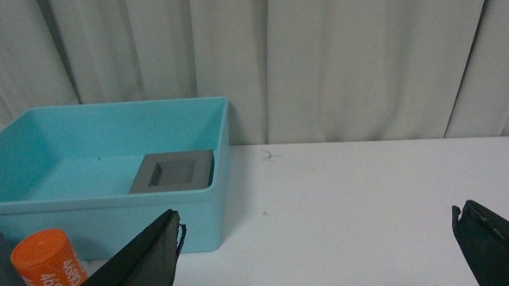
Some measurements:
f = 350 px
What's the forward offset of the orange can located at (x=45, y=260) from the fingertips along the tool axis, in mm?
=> 135 mm
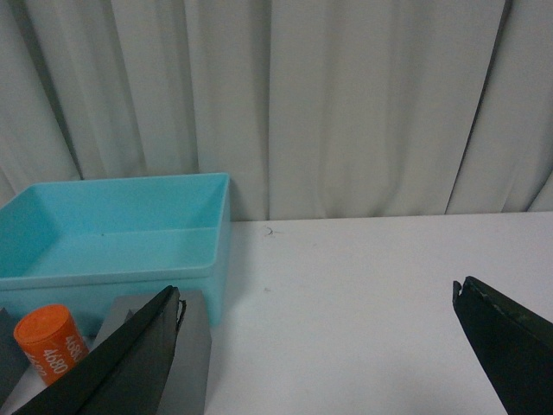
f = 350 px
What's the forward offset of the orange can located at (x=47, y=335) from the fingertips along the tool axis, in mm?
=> 136 mm
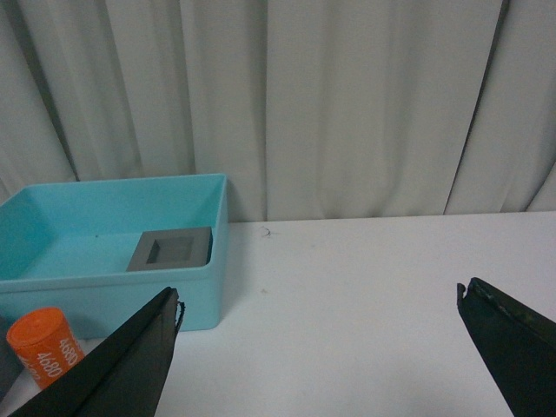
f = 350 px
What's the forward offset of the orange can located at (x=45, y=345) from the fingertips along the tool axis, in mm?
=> 133 mm
